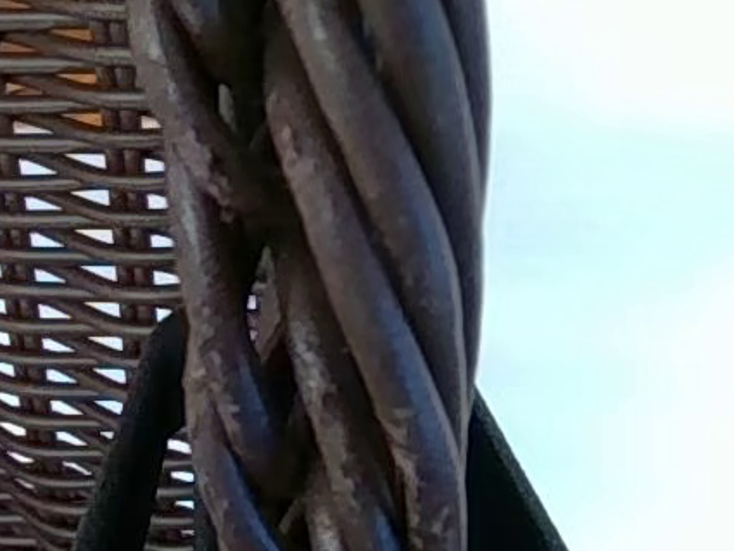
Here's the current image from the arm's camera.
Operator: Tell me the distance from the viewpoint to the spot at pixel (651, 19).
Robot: 332 mm.
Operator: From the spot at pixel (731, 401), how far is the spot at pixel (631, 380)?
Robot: 28 mm.
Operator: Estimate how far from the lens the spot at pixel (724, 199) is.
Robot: 335 mm.
